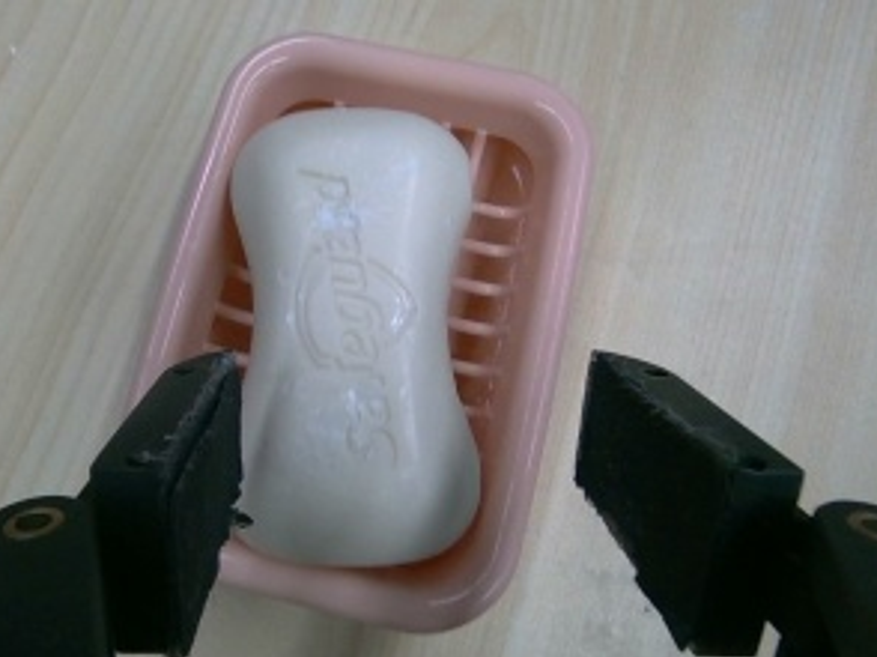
<question>What is the longest measurement of the white soap bar? In mm, please.</question>
<answer>around 89 mm</answer>
<question>open gripper how much for the white soap bar? In mm, please.</question>
<answer>around 37 mm</answer>
<question>Which of the white soap bar and the pink soap dish is at the front, depth-wise?</question>
<answer>the white soap bar</answer>
